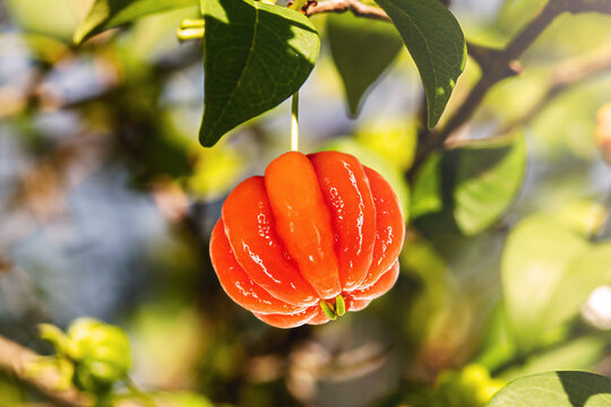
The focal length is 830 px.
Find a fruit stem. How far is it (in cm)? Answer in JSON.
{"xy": [294, 122], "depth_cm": 11.7}
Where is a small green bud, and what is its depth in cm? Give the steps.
Pixel: (97, 354)
Opposite edges: (87, 318), (108, 387)
Span in the image = √((108 - 87)² + (387 - 318)²) = 72 px
Actual span ≈ 1.2 cm
Depth = focal length · actual span / span in the image = 830 · 1.2 / 72 = 13.8 cm
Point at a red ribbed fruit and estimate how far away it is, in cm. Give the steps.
Pixel: (308, 240)
Opposite edges: (217, 274), (398, 206)
Span in the image = √((398 - 217)² + (274 - 206)²) = 193 px
Actual span ≈ 2.6 cm
Depth = focal length · actual span / span in the image = 830 · 2.6 / 193 = 11.2 cm
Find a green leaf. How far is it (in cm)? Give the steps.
Pixel: (536, 275)
Opposite edges: (522, 349), (549, 217)
Span in the image = √((549 - 522)² + (349 - 217)²) = 135 px
Actual span ≈ 2.3 cm
Depth = focal length · actual span / span in the image = 830 · 2.3 / 135 = 14.1 cm
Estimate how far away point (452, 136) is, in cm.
14.9
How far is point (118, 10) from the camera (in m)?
0.12
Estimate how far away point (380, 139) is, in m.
0.19
